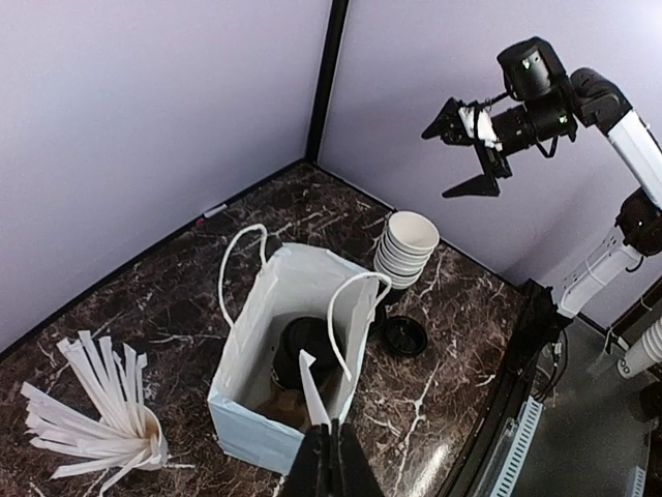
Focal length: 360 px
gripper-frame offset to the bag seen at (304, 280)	2.7 centimeters left; 13.1 centimeters down; 33.4 centimeters forward
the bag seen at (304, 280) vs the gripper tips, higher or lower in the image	higher
